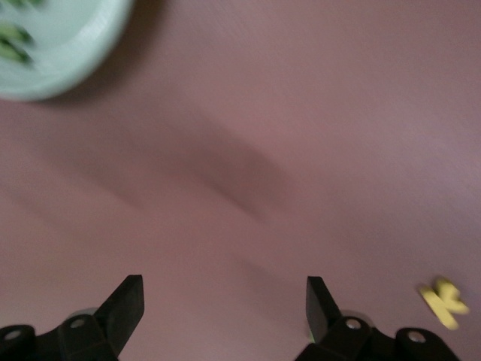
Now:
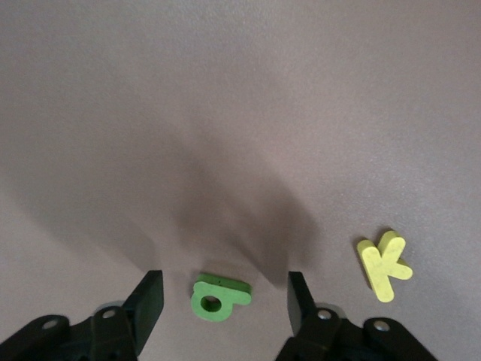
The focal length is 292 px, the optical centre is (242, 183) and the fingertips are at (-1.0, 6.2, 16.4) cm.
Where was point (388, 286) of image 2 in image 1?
[452, 319]
